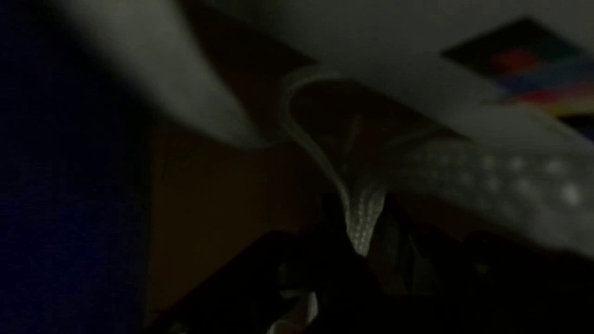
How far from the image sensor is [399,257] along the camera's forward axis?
0.452 feet

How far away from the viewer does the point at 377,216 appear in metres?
0.17

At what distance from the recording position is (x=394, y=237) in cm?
14.5

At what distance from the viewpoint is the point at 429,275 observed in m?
0.10

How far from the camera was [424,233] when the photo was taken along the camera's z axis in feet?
0.41
